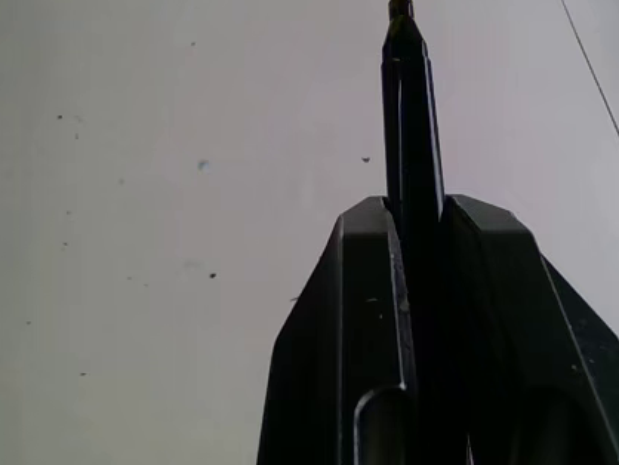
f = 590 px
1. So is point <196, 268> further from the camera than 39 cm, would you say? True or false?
false
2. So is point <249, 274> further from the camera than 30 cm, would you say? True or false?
false
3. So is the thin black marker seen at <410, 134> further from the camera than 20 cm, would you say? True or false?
false
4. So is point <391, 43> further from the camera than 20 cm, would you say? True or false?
false
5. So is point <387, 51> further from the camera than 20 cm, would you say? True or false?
false
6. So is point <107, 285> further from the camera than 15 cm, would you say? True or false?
true
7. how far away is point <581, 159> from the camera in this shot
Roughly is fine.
25 cm
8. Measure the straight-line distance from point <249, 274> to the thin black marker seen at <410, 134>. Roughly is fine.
12 cm
